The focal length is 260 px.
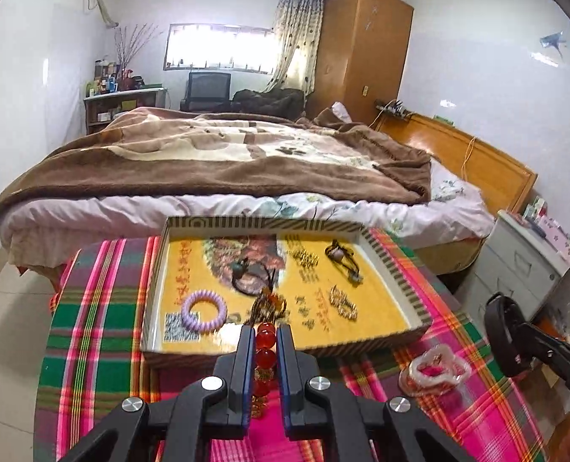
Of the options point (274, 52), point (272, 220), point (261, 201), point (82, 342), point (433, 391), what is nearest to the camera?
point (82, 342)

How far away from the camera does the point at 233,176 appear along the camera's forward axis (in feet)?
2.425

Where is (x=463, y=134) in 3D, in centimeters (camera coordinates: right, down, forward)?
(115.3, -66.6, 131.3)

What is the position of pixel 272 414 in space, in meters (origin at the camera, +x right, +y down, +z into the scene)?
(-0.009, 0.158, 0.185)

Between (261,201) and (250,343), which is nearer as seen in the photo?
(250,343)

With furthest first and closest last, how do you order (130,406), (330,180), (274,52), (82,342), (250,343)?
(274,52), (330,180), (82,342), (250,343), (130,406)

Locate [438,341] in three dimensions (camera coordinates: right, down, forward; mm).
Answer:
(214, 142, 289)

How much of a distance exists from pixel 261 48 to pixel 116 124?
185.9cm

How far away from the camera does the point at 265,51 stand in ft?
7.523

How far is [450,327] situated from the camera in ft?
1.032

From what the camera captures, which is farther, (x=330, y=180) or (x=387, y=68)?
(x=387, y=68)

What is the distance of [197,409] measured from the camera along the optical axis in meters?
0.059

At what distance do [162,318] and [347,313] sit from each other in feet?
0.708

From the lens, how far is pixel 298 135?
5.090 ft

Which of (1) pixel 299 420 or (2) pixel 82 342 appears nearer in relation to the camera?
(1) pixel 299 420

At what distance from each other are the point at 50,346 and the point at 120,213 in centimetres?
38.5

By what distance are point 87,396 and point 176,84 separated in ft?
9.098

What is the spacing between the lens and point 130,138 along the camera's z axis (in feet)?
2.764

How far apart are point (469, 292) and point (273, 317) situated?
1102 millimetres

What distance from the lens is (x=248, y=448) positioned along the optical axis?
0.153 meters

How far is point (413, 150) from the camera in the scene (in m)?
1.352

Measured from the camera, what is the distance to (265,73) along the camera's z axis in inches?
94.34

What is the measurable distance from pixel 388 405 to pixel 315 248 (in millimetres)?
353
